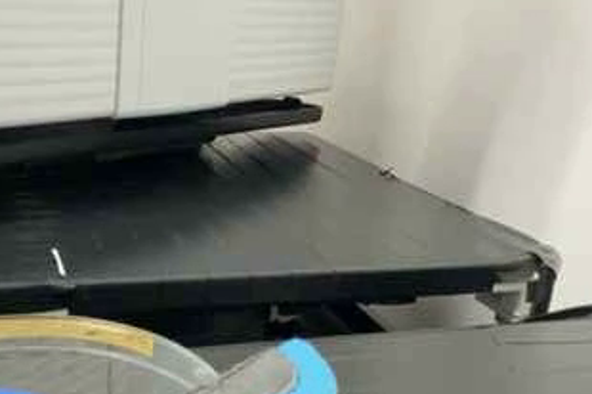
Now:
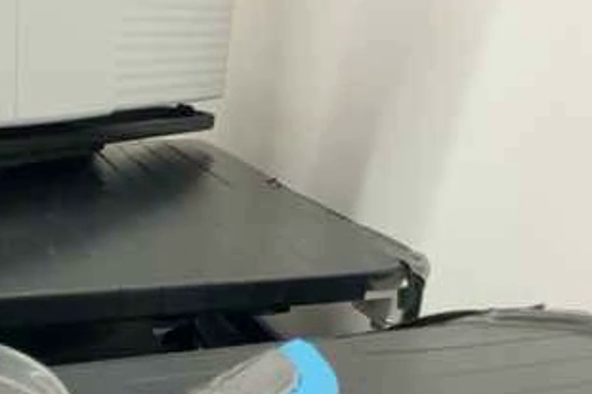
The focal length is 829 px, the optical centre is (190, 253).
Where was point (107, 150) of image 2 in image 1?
[217, 141]
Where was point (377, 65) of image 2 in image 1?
[496, 57]
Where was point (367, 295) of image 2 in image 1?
[495, 287]
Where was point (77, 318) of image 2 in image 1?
[208, 303]
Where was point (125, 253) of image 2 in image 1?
[248, 241]
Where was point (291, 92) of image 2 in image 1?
[401, 85]
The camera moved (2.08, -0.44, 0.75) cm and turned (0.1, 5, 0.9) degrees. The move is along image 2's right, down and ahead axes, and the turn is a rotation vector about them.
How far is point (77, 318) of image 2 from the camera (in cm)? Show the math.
In image 1: (208, 303)
Lens distortion: small
With the camera's turn undone = (208, 303) rotated by (-0.1, -5, -0.9) degrees = (136, 305)
Parallax in x = 136 - 77 = 59 px
Pixels from centre = 136 - 190 = -54 px
Depth = (focal length * move right - pixels from centre * move ahead) / parallax = (829 * 2.08 - (-54) * 0.75) / 59 = (1724.32 - (-40.5)) / 59 = 1764.82 / 59 = 29.9 cm
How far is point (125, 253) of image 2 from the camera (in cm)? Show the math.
In image 1: (248, 241)
Lens distortion: small
With the camera's turn undone = (248, 241) rotated by (-0.1, -5, -0.9) degrees = (175, 242)
Parallax in x = 175 - 125 = 50 px
Pixels from centre = 175 - 190 = -15 px
Depth = (focal length * move right - pixels from centre * move ahead) / parallax = (829 * 2.08 - (-15) * 0.75) / 50 = (1724.32 - (-11.25)) / 50 = 1735.57 / 50 = 34.7 cm
